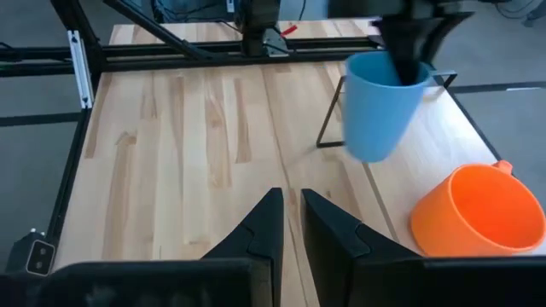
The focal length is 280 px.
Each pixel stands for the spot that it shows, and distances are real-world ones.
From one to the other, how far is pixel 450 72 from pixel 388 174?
233 millimetres

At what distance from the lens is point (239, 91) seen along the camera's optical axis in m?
0.642

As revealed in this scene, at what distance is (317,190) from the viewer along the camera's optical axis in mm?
516

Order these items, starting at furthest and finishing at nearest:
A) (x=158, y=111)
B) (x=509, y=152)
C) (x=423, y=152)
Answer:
(x=509, y=152) → (x=158, y=111) → (x=423, y=152)

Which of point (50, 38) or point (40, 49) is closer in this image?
point (40, 49)

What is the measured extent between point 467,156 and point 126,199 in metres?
0.542

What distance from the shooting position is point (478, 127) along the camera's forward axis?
1861mm

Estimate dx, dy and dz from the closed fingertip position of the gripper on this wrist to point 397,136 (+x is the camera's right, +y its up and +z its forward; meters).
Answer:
(0.123, 0.037, 0.185)

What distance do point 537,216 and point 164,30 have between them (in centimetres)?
66.2

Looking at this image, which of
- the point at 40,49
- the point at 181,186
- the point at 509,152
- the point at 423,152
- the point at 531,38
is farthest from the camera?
the point at 531,38

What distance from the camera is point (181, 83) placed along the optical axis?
64.0cm

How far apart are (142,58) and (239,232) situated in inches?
27.90

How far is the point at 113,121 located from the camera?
565 mm

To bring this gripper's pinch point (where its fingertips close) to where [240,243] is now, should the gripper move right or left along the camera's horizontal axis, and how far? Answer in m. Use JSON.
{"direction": "left", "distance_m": 0.018}

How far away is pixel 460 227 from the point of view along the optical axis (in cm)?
24.6

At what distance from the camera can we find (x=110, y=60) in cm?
64.8

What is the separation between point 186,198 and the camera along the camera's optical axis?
48.6 cm

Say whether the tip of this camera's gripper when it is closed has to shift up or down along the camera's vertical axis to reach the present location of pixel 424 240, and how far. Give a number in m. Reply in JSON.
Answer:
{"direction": "down", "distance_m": 0.075}

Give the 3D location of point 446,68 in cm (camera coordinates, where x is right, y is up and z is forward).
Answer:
(139.8, 67.4, 219.5)

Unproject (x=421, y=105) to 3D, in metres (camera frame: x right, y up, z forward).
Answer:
(0.245, 0.078, 0.450)

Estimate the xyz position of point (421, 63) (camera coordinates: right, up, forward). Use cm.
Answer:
(14.8, 8.8, 27.2)

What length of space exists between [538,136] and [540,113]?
0.249 meters

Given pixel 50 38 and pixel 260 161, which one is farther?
pixel 50 38

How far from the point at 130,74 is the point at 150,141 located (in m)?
0.208

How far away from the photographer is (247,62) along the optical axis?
68.9 cm

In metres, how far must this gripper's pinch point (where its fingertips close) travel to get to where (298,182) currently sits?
0.417
